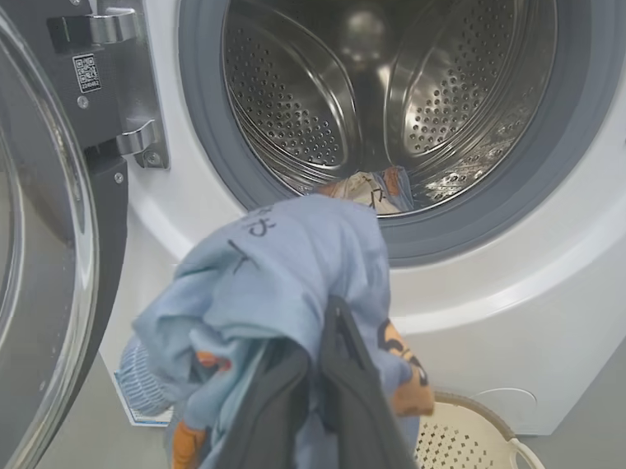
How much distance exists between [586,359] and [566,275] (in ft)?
0.460

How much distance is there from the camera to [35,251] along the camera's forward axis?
0.648 feet

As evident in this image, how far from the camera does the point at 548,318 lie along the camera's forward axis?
0.396m

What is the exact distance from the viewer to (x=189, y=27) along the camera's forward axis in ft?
0.888

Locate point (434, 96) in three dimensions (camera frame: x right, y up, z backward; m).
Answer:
(0.184, 0.208, -0.599)

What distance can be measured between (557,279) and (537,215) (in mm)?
69

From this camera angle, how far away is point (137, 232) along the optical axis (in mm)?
344

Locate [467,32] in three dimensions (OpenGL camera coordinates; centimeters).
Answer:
(21.9, 28.6, -55.6)

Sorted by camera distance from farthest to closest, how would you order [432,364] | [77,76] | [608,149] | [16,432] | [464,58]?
[464,58], [432,364], [608,149], [77,76], [16,432]

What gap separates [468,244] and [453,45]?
13.70 inches

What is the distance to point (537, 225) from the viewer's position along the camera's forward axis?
35.7cm

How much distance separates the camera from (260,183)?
13.32 inches

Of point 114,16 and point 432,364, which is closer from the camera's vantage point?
point 114,16

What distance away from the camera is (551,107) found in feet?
1.052

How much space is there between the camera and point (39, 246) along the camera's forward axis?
0.194m

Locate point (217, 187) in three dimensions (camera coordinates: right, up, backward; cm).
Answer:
(-8.0, 3.9, -33.7)

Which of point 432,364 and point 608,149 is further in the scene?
point 432,364

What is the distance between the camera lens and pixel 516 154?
35.4 cm

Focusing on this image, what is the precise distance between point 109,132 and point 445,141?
487 mm

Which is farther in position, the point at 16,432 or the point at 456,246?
the point at 456,246

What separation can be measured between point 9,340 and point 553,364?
1.615 ft

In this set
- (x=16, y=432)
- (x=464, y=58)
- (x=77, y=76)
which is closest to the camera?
(x=16, y=432)

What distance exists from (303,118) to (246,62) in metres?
0.115
